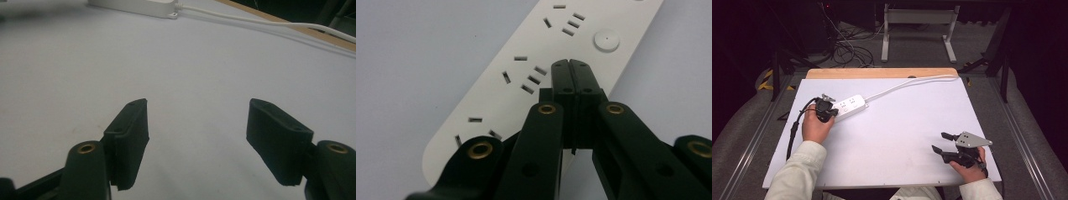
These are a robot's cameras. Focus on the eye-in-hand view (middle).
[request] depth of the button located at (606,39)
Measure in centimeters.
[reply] 11.7 centimeters
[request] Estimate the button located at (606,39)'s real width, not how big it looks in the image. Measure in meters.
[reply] 0.014 meters
